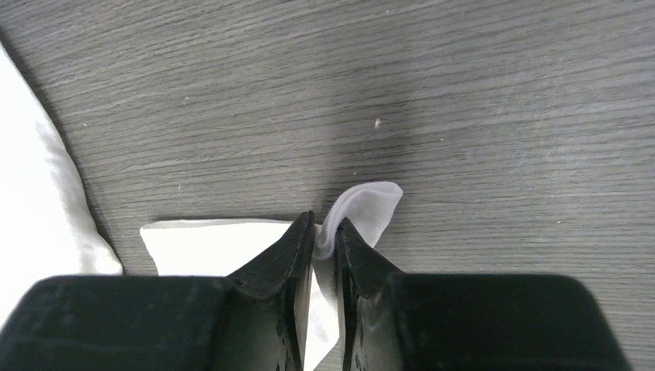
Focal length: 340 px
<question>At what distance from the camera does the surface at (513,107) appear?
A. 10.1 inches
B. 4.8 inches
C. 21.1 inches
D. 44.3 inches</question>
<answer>B</answer>
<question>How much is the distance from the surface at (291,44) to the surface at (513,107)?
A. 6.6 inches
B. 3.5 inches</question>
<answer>B</answer>
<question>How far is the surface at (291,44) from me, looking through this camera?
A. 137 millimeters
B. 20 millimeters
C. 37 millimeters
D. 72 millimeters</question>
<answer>A</answer>
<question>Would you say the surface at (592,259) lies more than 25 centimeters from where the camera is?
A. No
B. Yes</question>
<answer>A</answer>
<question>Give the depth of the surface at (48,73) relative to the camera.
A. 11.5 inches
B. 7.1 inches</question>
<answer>B</answer>
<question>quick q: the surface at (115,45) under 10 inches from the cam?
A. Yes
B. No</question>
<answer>A</answer>
